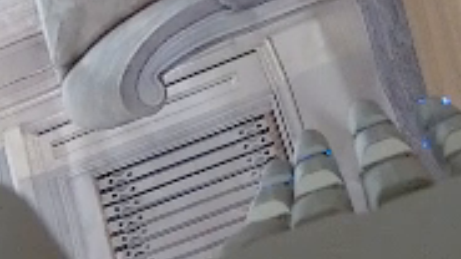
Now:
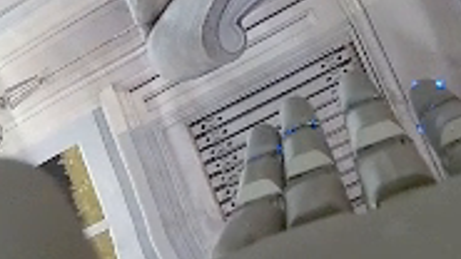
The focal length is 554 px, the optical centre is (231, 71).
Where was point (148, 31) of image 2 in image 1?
[64, 73]
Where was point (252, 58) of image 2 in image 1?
[170, 115]
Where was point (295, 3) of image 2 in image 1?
[219, 65]
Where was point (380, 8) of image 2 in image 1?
[303, 81]
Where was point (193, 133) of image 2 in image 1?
[99, 186]
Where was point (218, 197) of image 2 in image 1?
out of view
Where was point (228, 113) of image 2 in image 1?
[138, 169]
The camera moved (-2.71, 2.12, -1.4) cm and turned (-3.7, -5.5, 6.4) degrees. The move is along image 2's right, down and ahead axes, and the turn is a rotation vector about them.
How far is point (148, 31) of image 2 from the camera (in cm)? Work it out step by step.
Match in image 1: (64, 73)
Lens distortion: small
Corrected for the turn = (64, 73) rotated by (3.7, 5.5, -6.4) degrees = (120, 53)
Shift in x = 120 - 148 = -28 px
Pixels from centre = 120 - 231 = -111 px
Depth = (focal length * move right - pixels from centre * move ahead) / shift = (554 * (-2.71) - (-111) * (-1.4)) / (-28) = (-1501.34 - 155.4) / (-28) = -1656.74 / (-28) = 59.2 cm
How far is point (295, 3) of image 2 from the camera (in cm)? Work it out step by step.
Match in image 1: (219, 65)
Lens distortion: small, but non-square pixels can throw off triangulation
Depth: about 56.2 cm
